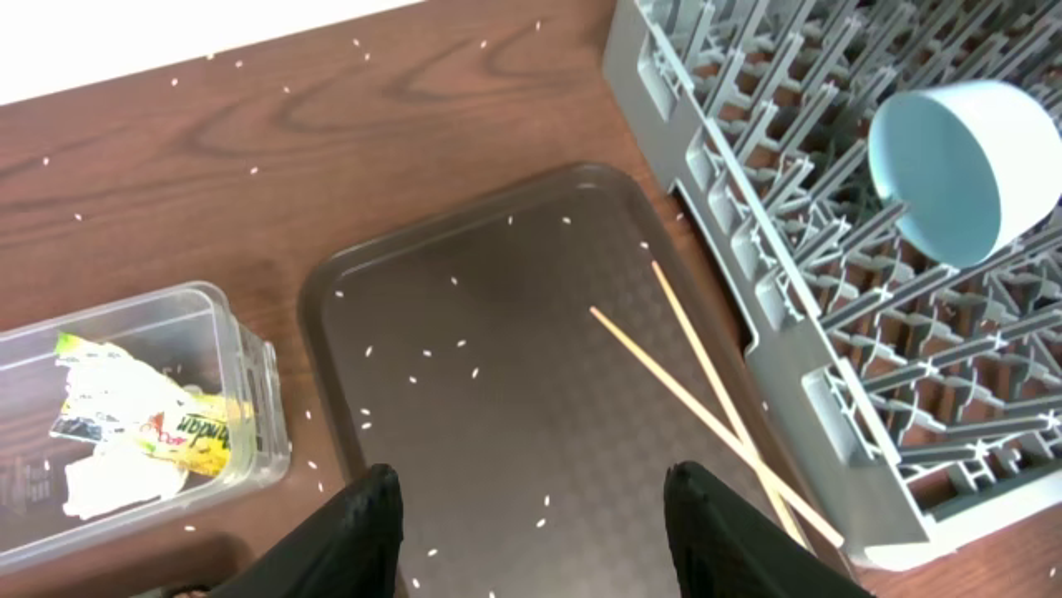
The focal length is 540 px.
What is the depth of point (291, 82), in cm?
51.1
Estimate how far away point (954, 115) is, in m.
0.306
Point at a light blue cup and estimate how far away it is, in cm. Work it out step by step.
Location: (964, 148)
Edges: (925, 90), (1014, 238)
Size in the image = sqrt((1014 - 925)^2 + (238 - 90)^2) = 173 px
Real size: about 10.1 cm
Distance = focal length * real size / size in the image = 540 * 10.1 / 173 = 31.5 cm
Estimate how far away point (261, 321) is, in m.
0.429
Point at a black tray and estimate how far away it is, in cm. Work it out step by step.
Location: (561, 426)
Edges: (346, 473), (694, 358)
Size in the image = sqrt((694 - 346)^2 + (473 - 358)^2) = 367 px
Real size: about 27.5 cm
Distance = focal length * real size / size in the image = 540 * 27.5 / 367 = 40.5 cm
